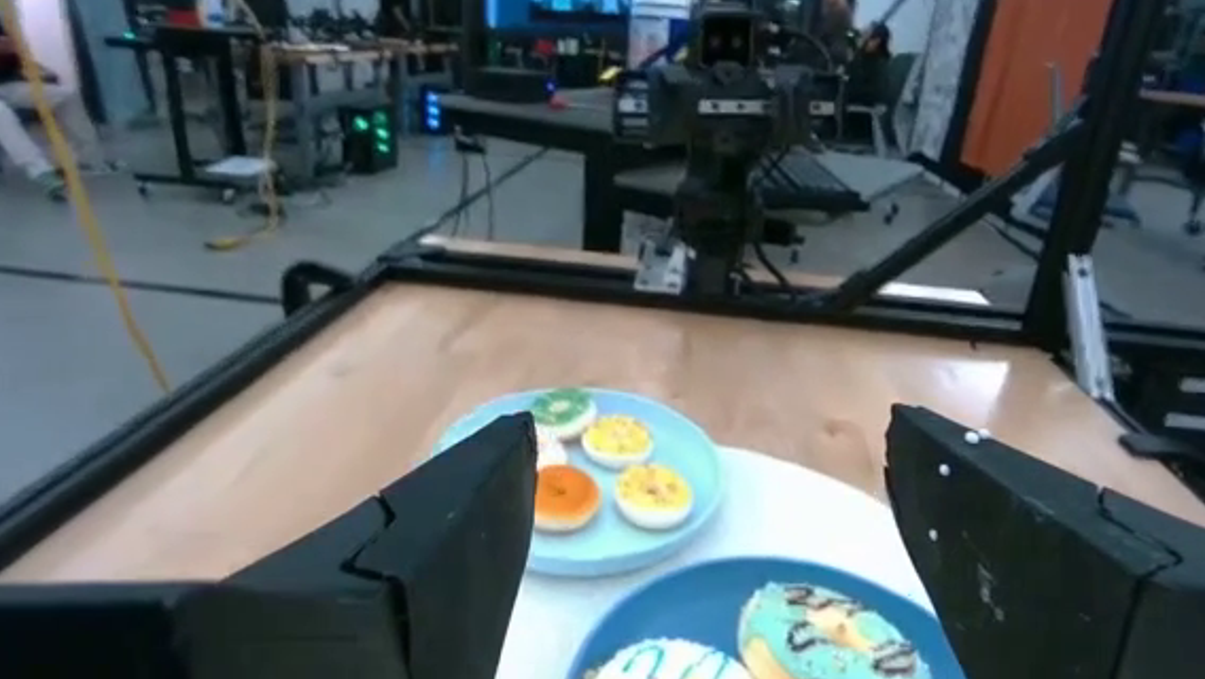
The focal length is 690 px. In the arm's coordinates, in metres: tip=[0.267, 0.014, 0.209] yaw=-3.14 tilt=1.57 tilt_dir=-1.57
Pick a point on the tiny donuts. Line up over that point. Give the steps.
Tiny donuts: at (569, 499)
Spot straight below the gripper: below the picture
Offset right in the picture ≈ -0.040 m
Offset up in the picture ≈ 0.254 m
Picture right, in the arm's axes = (cos(yaw), sin(yaw)) = (cos(-3.14), sin(-3.14)) = (-1.000, -0.002)
Picture up, in the arm's axes = (-sin(yaw), cos(yaw)) = (0.002, -1.000)
Move = offset right * picture right + offset up * picture up = -0.040 * (-1.000, -0.002) + 0.254 * (0.002, -1.000) = (0.041, -0.254) m
Target = tip + move = (0.267, 0.014) + (0.041, -0.254) = (0.308, -0.240) m
Length of the move = sqrt(0.041^2 + (-0.254)^2) = 0.257 m
Lined up to begin with (within 0.02 m)? 0.257 >= 0.02, so no
